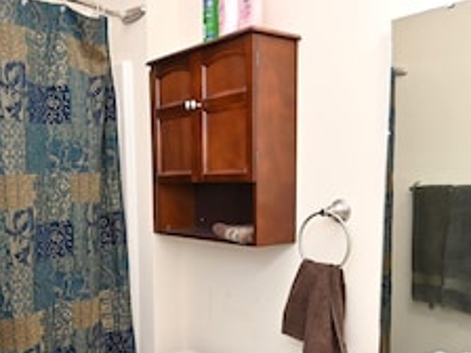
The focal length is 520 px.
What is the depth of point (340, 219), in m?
1.51
